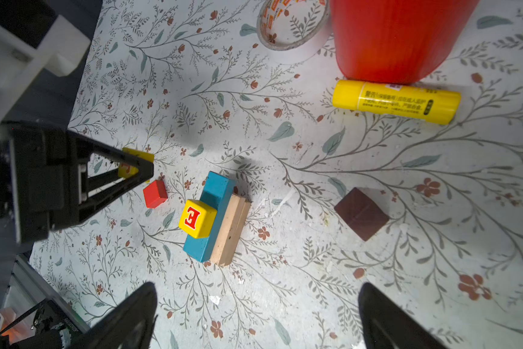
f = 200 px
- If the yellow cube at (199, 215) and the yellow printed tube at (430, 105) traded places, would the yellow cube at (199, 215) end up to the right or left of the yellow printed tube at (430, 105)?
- Right.
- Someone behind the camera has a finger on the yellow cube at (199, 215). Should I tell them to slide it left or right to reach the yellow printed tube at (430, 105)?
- Right.
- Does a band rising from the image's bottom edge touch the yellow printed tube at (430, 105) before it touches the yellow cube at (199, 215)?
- No.
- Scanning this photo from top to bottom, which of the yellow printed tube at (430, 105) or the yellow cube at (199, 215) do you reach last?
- The yellow cube.
